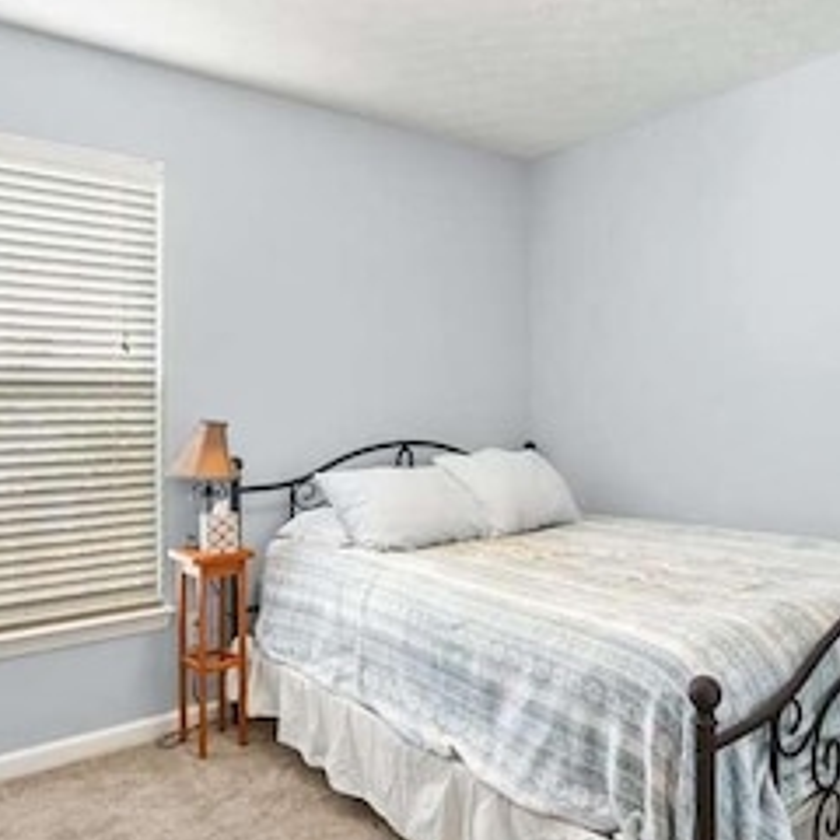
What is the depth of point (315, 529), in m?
3.44
